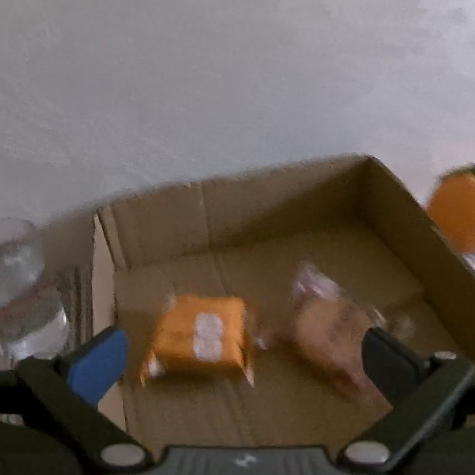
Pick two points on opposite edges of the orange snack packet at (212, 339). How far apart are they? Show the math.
True size ≈ 6.5 cm
Edge pixels: (151, 339), (250, 339)
Apparent size = 250 - 151 = 99 px
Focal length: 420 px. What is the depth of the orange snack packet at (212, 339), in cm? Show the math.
Depth = focal length * true size / apparent size = 420 * 6.5 / 99 = 27.6 cm
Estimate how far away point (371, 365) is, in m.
0.133
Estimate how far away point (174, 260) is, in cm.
37.0
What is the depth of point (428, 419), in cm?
6.4
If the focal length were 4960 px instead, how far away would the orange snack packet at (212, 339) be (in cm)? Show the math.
Depth = focal length * true size / apparent size = 4960 * 6.5 / 99 = 325.7 cm
